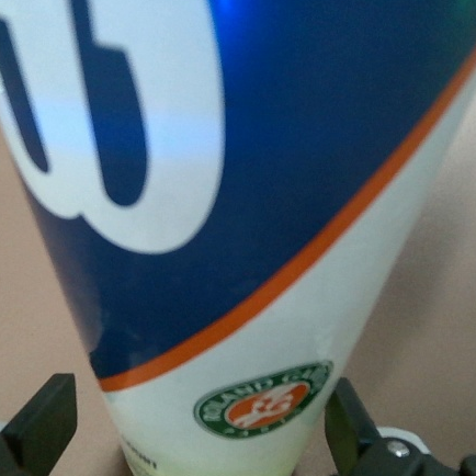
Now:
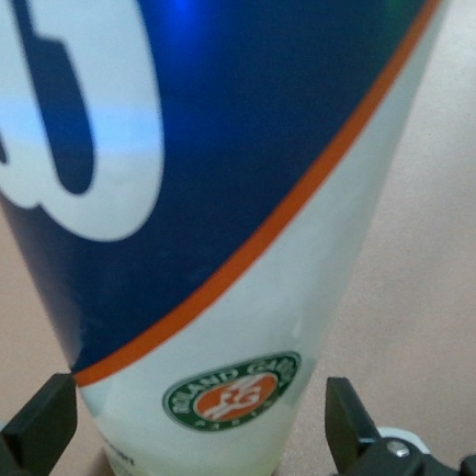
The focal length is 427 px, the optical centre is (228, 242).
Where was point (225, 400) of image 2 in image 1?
[257, 409]
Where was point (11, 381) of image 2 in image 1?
[25, 378]
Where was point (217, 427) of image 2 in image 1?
[246, 434]
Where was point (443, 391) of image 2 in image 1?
[459, 391]
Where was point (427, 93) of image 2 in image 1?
hidden
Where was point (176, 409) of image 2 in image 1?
[206, 417]
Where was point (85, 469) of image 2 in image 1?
[100, 468]
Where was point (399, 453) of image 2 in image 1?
on the gripper
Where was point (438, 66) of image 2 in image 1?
hidden
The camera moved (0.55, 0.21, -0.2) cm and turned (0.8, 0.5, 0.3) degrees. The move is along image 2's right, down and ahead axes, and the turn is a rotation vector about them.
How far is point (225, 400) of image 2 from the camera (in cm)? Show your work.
Same point in image 1: (257, 409)
Lens distortion: small
Corrected for the turn = (257, 409) rotated by (-0.8, -0.5, -0.3) degrees = (254, 416)
Parallax in x = 254 - 225 = 29 px
Pixels from centre = 254 - 228 = 26 px
Depth = (focal length × move right - pixels from centre × move ahead) / parallax = (427 × 0.55 - 26 × (-0.2)) / 29 = (234.85 - (-5.2)) / 29 = 240.05 / 29 = 8.3 cm
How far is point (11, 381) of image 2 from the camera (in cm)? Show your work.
Same point in image 1: (25, 378)
Lens distortion: small
Corrected for the turn = (25, 378) rotated by (-0.8, -0.5, -0.3) degrees = (20, 386)
Parallax in x = 20 - 11 = 9 px, too small to triangulate
Depth by eye ≈ 20.6 cm
